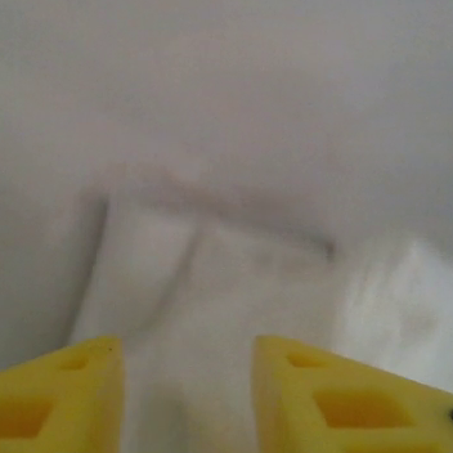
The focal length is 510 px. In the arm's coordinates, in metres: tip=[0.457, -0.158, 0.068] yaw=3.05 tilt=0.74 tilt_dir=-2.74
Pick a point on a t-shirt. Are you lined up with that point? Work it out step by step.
T-shirt: pixel (153, 264)
Spot straight below the gripper: (81, 296)
Offset right in the image ≈ 0.022 m
Offset up in the image ≈ 0.004 m
Image right, in the arm's axes = (cos(yaw), sin(yaw)) = (cos(3.05), sin(3.05)) = (-0.996, 0.091)
Image up, in the arm's axes = (-sin(yaw), cos(yaw)) = (-0.091, -0.996)
Move = offset right * image right + offset up * image up = 0.022 * (-0.996, 0.091) + 0.004 * (-0.091, -0.996) = (-0.022, -0.002) m
New position = tip + move = (0.457, -0.158) + (-0.022, -0.002) = (0.435, -0.160) m
Distance to move = sqrt((-0.022)^2 + (-0.002)^2) = 0.022 m
Lined up (within 0.02 m)? 0.022 >= 0.02, so no
